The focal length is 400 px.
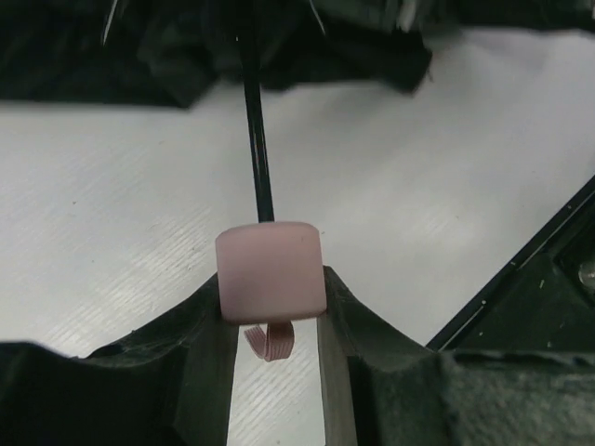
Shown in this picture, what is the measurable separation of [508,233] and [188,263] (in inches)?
12.79

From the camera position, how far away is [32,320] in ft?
1.058

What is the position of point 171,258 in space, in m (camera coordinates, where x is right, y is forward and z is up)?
(-0.111, 0.352, -0.031)

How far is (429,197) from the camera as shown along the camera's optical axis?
41.1 cm

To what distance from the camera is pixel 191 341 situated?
0.075 meters

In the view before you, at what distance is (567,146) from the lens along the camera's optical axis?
45.8cm

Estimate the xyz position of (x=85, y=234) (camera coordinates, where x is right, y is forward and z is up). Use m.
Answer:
(-0.181, 0.342, -0.010)

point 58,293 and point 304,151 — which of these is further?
point 304,151

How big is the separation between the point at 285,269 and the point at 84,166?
1.018 ft

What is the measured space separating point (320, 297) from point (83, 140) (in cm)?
32.7

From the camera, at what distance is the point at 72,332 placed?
327 millimetres

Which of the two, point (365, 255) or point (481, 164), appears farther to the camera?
point (481, 164)

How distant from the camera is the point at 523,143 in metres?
0.446

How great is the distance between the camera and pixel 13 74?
351 mm

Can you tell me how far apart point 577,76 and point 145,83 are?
0.486 m

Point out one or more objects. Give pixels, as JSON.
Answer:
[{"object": "pink strap", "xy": [271, 339]}, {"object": "black shaft", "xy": [256, 139]}]

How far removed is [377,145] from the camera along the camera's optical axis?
0.409m
